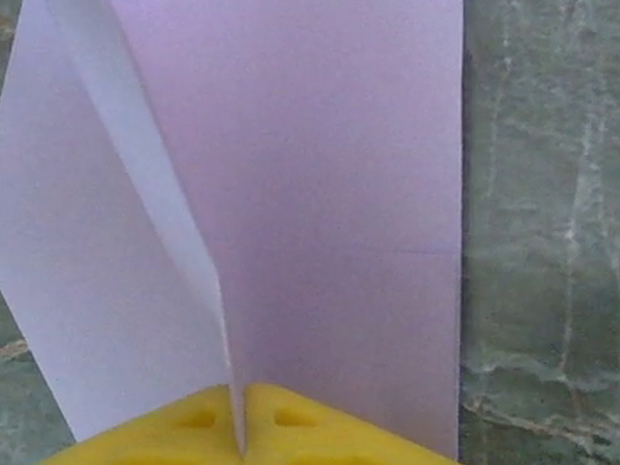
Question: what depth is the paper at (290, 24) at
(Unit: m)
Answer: 0.109 m

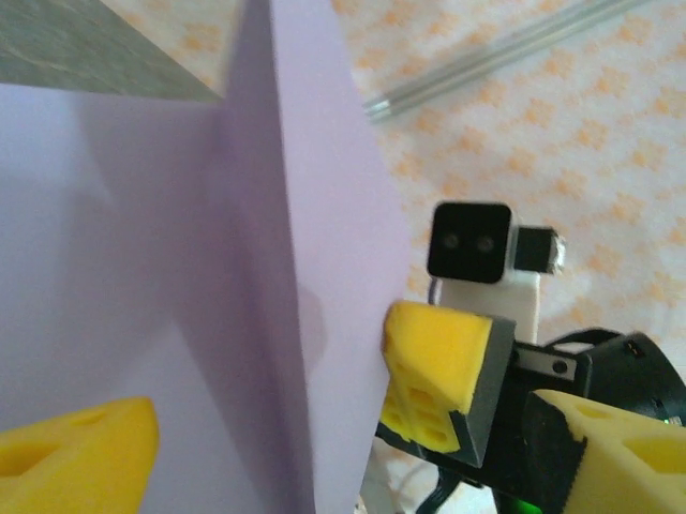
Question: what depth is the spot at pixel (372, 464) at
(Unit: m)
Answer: 0.720 m

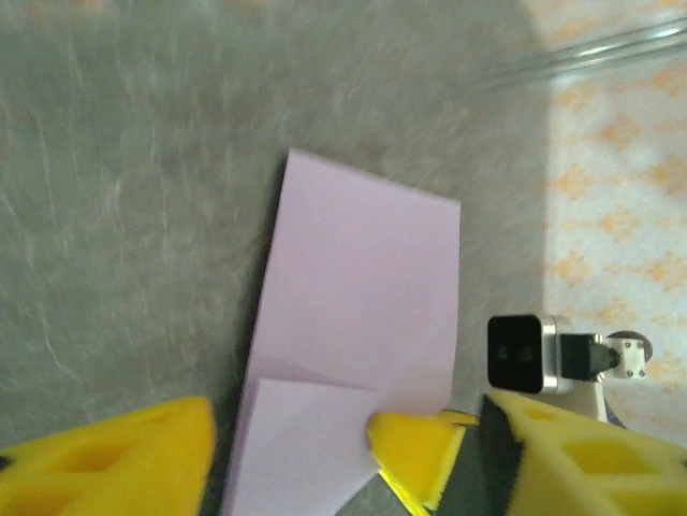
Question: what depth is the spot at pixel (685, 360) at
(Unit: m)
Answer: 0.581 m

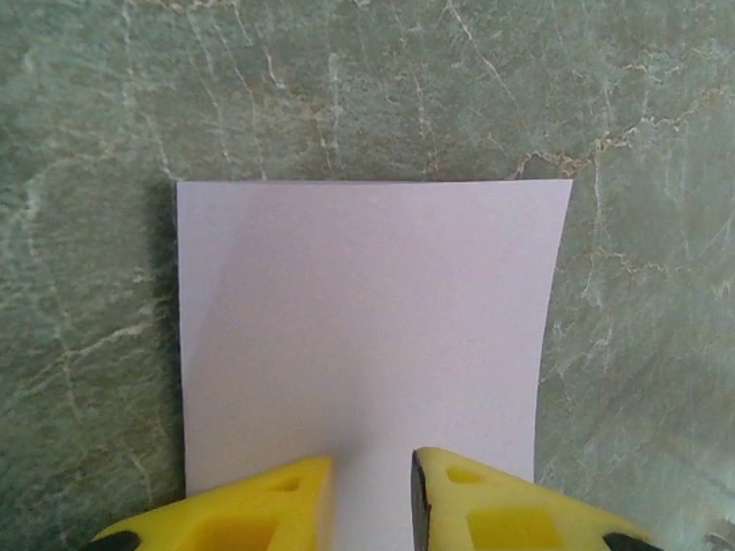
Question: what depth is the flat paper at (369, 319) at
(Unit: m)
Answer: 0.096 m

